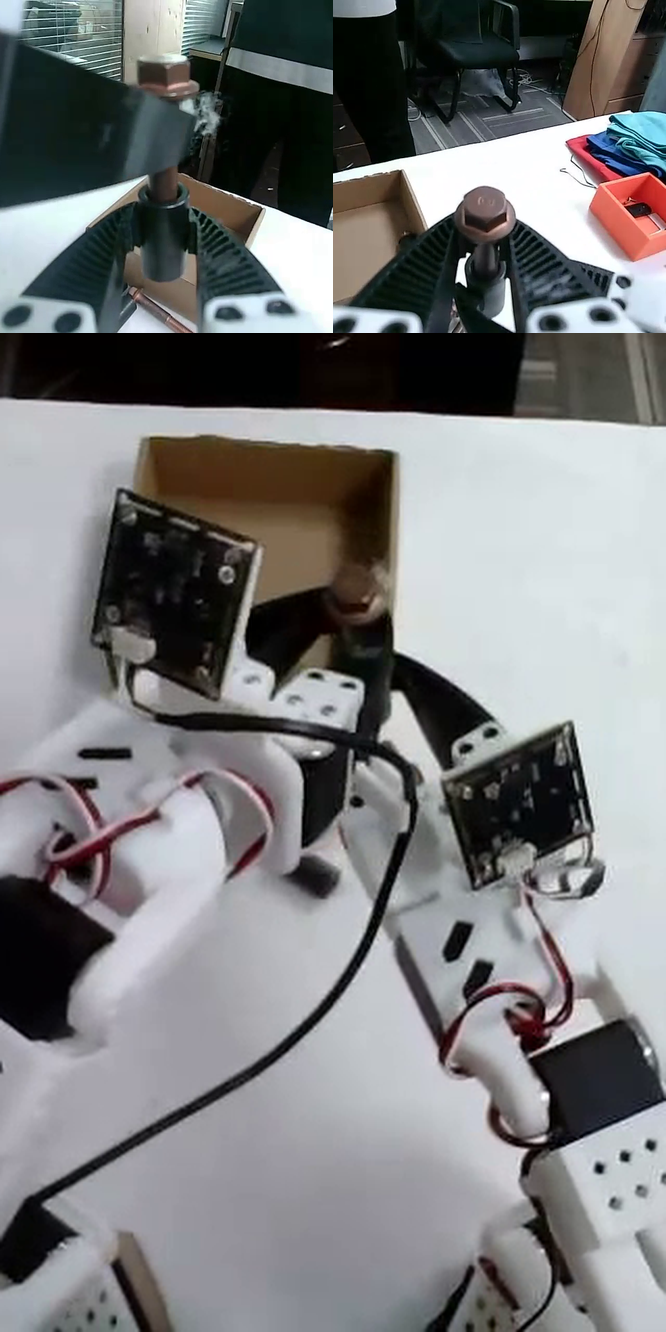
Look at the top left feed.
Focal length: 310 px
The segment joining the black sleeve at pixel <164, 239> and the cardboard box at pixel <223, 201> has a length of 29 cm.
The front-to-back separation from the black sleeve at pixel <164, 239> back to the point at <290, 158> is 76 cm.
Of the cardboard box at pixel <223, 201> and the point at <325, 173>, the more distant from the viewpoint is the point at <325, 173>.
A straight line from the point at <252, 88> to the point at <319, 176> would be 30 cm long.
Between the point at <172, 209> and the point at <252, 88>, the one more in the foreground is the point at <172, 209>.
